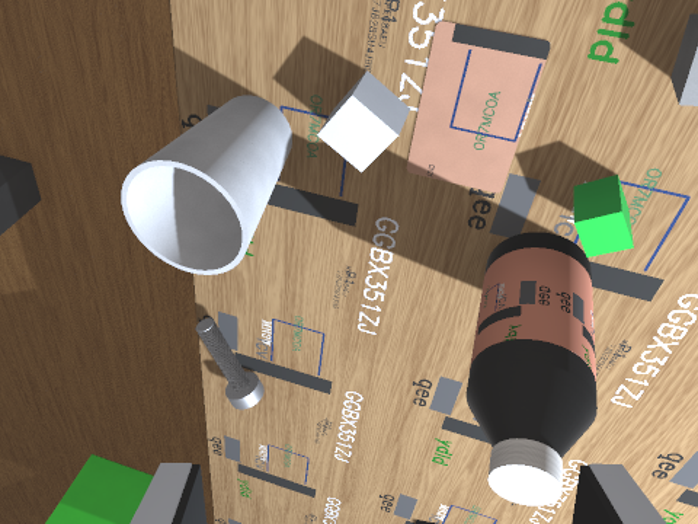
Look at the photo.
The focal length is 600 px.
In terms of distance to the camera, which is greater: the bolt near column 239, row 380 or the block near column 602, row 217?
bolt
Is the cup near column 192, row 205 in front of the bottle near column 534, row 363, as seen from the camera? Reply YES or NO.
NO
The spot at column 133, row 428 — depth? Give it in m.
2.378
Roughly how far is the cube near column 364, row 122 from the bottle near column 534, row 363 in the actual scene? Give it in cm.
13.9
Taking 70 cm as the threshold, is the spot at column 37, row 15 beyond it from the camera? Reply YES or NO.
YES
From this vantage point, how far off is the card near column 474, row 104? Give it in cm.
31.2
